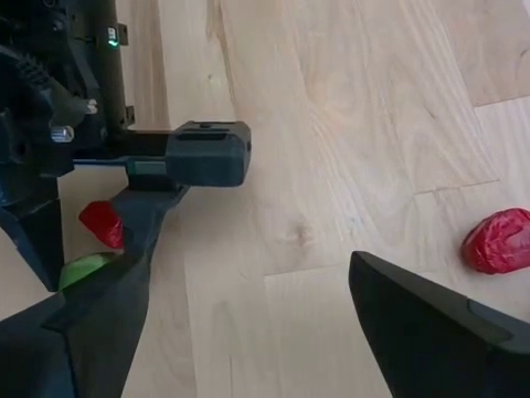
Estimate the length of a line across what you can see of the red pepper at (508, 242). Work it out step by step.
True size: about 2.8 cm
Edges: (498, 212), (517, 269)
Apparent size = sqrt((517 - 498)^2 + (269 - 212)^2) = 60 px
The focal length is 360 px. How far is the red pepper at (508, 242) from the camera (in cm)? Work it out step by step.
Distance from the camera = focal length * true size / apparent size = 360 * 2.8 / 60 = 16.8 cm
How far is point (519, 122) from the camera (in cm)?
20.4
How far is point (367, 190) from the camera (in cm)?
21.0
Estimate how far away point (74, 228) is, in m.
0.24
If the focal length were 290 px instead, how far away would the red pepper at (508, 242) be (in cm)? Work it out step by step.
Distance from the camera = focal length * true size / apparent size = 290 * 2.8 / 60 = 13.5 cm
